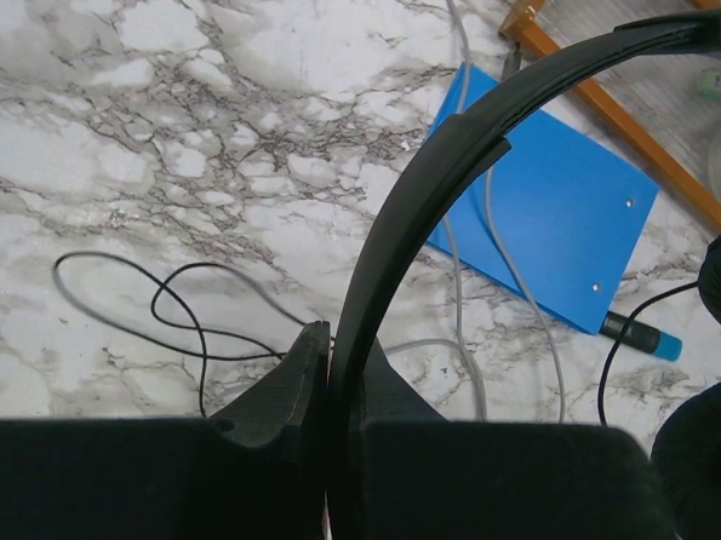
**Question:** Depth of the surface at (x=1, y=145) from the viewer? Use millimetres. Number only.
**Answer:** 313

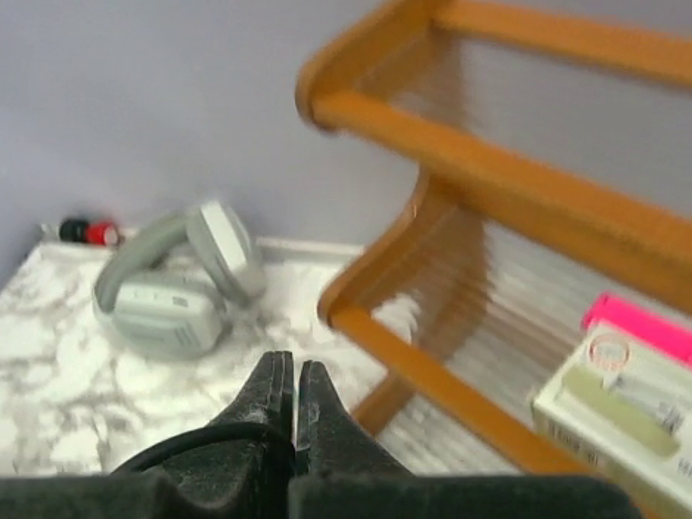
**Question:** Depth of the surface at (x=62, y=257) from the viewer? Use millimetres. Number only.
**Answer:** 765

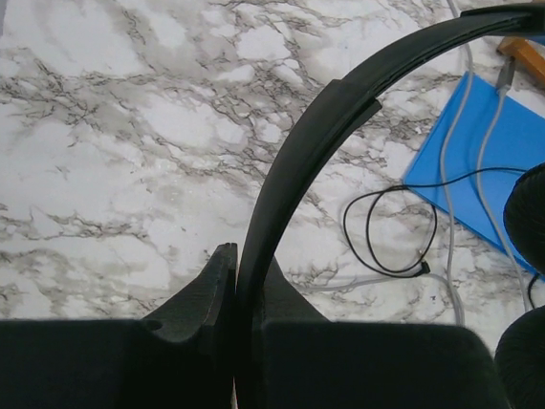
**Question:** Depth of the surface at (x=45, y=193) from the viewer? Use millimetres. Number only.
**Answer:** 378

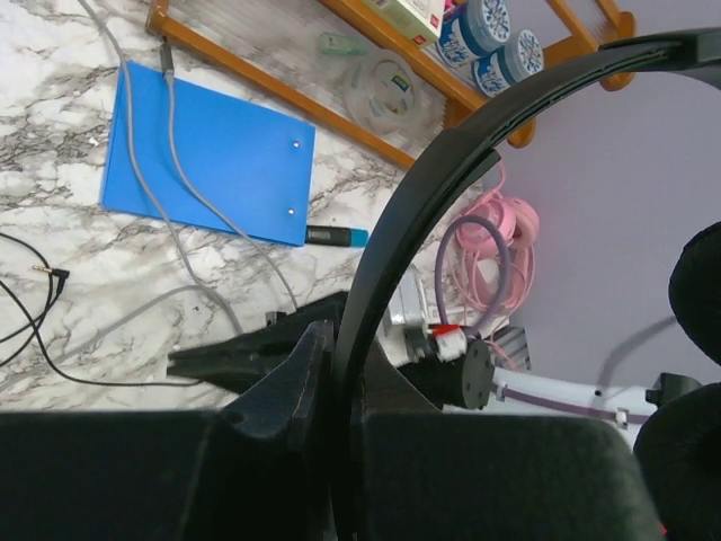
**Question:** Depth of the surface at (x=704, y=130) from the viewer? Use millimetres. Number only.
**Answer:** 614

